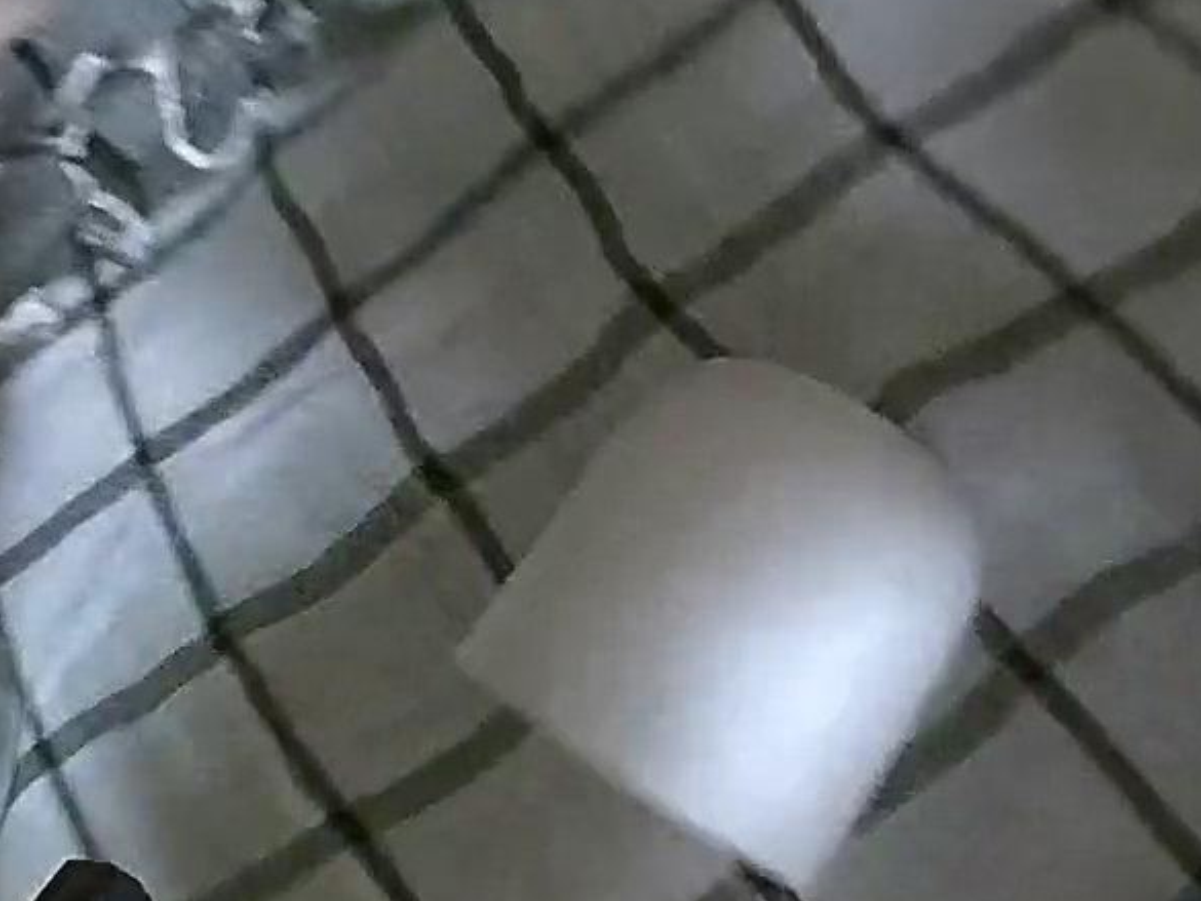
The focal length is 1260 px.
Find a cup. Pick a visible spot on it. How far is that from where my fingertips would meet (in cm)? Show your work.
Where the fingertips would meet: pixel (670, 840), depth ≈ 13.1 cm
Cup: pixel (738, 614), depth ≈ 17.8 cm
Forward = object depth - fingertip depth = 17.8 - 13.1 = 4.7 cm
Right of the fingertips ≈ 0.9 cm
Down from the fingertips ≈ -2.0 cm
Distance = √(forward² + right² + down²) = √(4.7² + 0.9² + (-2.0)²) = 5.2 cm
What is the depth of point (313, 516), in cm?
26.5
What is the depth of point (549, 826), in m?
0.23
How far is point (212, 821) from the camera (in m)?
0.25
